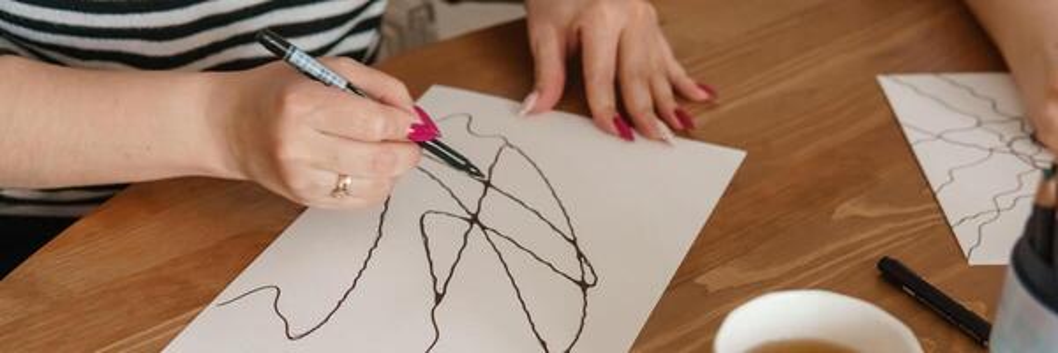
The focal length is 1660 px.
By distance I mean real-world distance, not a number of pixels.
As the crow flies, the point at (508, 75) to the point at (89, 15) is thirty-four centimetres.
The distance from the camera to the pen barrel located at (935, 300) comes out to one hundred seven centimetres.
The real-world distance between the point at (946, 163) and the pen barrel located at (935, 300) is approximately eighteen centimetres.
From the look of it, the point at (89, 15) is one hundred thirty-two centimetres from the camera.
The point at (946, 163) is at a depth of one hundred twenty-two centimetres.
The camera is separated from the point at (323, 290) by one hundred ten centimetres.
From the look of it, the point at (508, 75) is one hundred thirty-five centimetres from the camera.
